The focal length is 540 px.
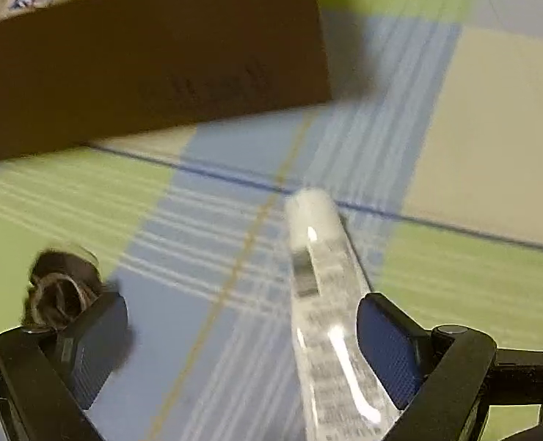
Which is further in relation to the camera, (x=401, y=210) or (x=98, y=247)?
(x=98, y=247)

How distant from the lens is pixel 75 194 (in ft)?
1.170

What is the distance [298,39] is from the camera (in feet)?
1.015

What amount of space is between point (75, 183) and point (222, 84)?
12.4 centimetres

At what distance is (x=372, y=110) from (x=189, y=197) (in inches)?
5.08

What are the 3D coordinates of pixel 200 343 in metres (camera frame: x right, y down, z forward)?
(-0.036, 0.065, 0.281)

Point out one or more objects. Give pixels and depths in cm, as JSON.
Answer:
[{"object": "tube", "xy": [332, 318], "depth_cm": 26.2}, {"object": "scrunchie", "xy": [64, 285], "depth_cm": 26.1}, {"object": "box", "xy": [97, 76], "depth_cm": 32.4}]

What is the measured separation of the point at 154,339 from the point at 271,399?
0.073 metres

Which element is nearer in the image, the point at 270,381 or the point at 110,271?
the point at 270,381

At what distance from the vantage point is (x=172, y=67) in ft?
1.058

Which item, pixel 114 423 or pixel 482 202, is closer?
pixel 114 423

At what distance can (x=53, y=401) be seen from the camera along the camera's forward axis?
73 millimetres

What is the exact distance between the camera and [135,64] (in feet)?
1.043

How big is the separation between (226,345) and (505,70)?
0.256 m

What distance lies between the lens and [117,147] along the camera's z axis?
0.372 metres

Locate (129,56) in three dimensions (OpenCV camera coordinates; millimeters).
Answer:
(-86, -98, 313)

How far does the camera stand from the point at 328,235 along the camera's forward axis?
0.276m

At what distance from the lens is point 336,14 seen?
1.331ft
